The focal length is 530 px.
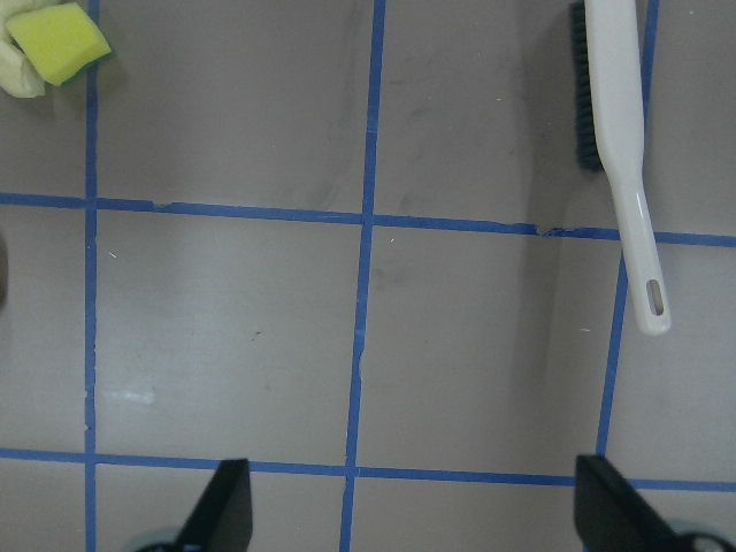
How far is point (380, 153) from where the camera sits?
1.542ft

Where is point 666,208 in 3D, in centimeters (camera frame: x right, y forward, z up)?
(26.5, 48.2, 5.8)

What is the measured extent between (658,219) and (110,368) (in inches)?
20.42

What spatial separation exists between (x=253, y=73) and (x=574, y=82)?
11.02 inches

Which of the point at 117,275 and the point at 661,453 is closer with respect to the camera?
the point at 117,275

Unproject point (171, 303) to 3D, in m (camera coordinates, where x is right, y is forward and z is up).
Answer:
(-0.184, 0.482, -0.028)

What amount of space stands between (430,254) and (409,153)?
9.2 cm

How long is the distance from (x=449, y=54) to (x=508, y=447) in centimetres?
36.5

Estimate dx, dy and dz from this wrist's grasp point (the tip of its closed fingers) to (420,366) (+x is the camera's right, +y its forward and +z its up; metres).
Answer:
(0.031, 0.335, -0.027)

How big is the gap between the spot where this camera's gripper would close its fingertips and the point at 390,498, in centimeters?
38.4

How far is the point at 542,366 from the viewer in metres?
0.50

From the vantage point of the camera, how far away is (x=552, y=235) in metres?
0.48

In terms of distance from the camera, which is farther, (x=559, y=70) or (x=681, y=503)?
(x=681, y=503)

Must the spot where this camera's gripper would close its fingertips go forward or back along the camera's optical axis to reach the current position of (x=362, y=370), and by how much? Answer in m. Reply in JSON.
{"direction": "forward", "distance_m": 0.334}

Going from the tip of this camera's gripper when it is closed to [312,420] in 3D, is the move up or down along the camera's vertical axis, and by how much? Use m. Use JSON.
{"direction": "down", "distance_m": 0.079}

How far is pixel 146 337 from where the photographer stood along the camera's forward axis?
0.48 meters

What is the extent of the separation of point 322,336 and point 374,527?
19.5 centimetres

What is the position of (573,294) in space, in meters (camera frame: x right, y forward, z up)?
(0.183, 0.490, -0.021)

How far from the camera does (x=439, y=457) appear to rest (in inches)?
19.92

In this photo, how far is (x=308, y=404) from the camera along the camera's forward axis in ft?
1.63

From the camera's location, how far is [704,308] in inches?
19.46

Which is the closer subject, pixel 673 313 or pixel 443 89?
pixel 443 89

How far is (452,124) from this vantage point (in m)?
0.47

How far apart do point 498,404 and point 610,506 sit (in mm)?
388

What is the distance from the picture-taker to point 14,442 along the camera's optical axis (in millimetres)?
494
